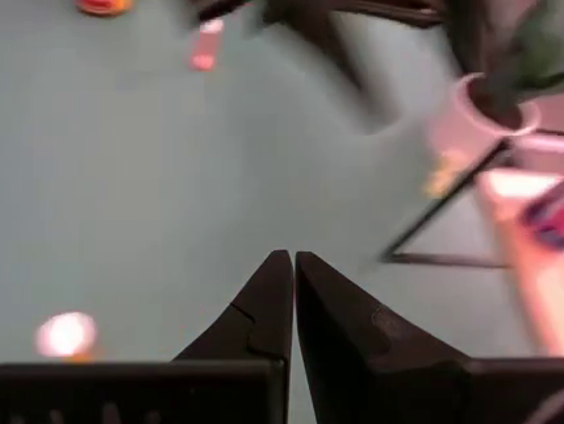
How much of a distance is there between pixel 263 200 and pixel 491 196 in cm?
20.5

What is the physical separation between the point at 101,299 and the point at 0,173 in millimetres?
154

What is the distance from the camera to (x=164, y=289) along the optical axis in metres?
0.354

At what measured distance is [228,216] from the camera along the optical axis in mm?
408

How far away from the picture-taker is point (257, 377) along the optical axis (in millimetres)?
35

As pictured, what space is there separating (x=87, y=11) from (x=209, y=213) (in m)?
0.319

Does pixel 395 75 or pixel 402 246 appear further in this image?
pixel 395 75

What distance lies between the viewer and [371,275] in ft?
1.358

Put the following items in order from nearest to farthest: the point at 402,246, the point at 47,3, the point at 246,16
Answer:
the point at 402,246
the point at 47,3
the point at 246,16

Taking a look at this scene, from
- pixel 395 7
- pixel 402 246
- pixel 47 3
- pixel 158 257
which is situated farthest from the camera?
pixel 395 7

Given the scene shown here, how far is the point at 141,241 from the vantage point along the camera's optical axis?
1.218 ft

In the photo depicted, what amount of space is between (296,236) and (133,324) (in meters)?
0.168

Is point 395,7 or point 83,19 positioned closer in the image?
point 83,19

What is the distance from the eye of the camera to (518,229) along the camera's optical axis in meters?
0.288

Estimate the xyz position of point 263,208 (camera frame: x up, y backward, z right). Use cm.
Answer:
(0.3, -42.3, -1.9)

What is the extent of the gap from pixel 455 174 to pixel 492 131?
6.0 cm

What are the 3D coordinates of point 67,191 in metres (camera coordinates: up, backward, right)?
(0.018, -0.378, -0.194)

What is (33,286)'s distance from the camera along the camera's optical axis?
327 mm

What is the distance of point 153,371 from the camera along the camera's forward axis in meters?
0.036

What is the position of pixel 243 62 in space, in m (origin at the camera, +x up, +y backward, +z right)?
(0.187, -0.533, -0.048)

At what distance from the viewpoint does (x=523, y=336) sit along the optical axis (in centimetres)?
42.1

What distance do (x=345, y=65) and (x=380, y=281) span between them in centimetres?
26.0

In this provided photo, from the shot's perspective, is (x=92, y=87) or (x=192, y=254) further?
(x=92, y=87)
